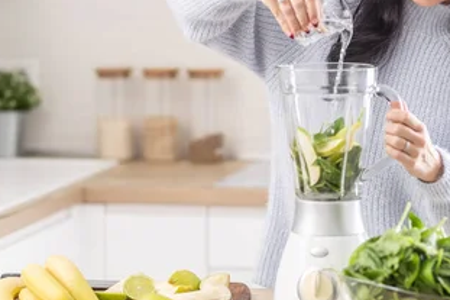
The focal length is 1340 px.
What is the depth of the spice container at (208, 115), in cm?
368.9
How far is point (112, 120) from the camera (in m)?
3.68
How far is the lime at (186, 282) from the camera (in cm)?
187.1
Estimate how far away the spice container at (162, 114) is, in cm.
364.6
